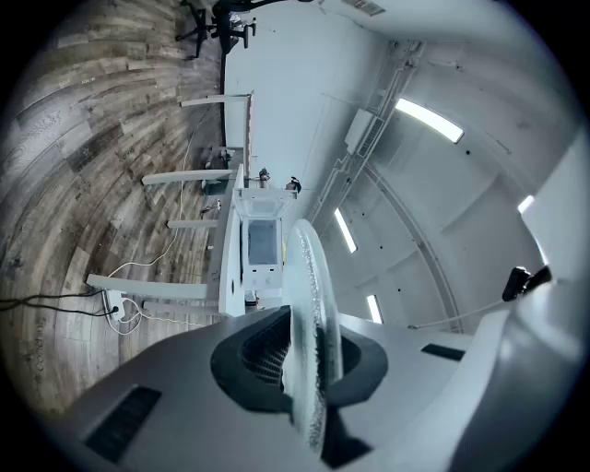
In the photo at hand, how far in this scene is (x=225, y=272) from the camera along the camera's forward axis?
419 mm

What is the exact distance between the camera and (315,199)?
13.997 feet

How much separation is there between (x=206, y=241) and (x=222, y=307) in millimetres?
2006

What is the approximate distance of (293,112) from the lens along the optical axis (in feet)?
7.491

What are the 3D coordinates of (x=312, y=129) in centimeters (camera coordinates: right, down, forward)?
(37.6, -235.1, 261.1)

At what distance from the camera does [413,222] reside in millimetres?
1958

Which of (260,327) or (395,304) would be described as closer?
(260,327)

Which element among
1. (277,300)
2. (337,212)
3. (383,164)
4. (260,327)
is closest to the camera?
(260,327)

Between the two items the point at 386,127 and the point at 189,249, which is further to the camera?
the point at 386,127

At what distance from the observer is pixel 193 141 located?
1.281 meters

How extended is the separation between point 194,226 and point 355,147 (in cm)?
326.2

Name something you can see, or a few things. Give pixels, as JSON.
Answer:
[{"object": "clear round glass turntable plate", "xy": [309, 277]}]

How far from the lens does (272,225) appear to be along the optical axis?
0.927m

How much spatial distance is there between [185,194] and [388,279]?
3835mm

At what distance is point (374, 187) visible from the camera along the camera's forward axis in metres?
2.902

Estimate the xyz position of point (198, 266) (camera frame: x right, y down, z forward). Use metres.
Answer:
(-1.308, 0.422, 1.644)

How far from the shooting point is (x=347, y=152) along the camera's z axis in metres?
3.113

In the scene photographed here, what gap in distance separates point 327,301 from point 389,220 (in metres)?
3.241
